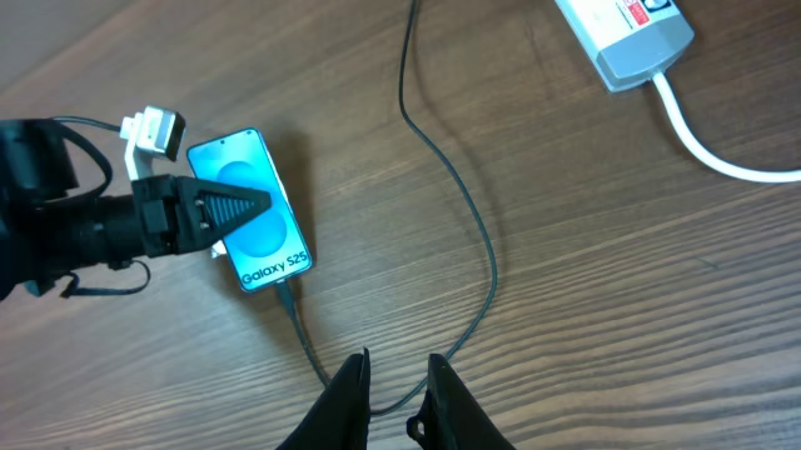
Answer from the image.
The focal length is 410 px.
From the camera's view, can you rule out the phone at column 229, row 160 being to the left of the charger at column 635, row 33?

No

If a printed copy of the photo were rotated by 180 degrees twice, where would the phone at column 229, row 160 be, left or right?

Left

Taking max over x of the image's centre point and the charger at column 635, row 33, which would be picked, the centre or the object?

The object

